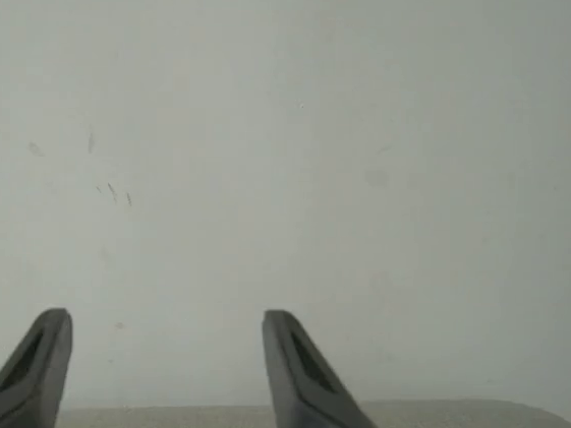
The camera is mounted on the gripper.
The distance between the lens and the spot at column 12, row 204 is 505 mm.
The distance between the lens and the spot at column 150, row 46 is 495 mm.
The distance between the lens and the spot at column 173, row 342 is 571 mm.
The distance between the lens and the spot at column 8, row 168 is 496 mm.
